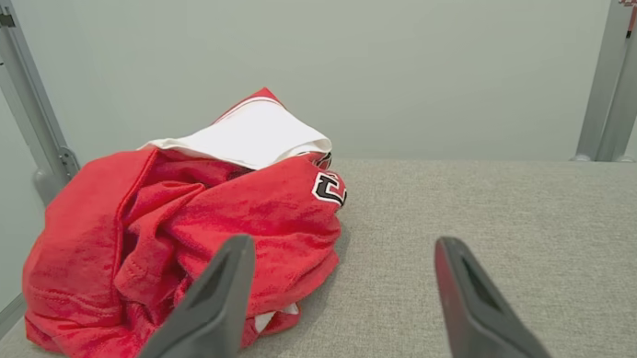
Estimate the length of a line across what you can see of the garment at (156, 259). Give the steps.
Physical size ≈ 22.2 cm
Opposite edges: (25, 315), (343, 180)
Size in pixels = √((343 - 25)² + (315 - 180)²) = 345 px
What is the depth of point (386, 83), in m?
0.710
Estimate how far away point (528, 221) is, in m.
0.343
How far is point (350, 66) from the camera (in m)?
0.708
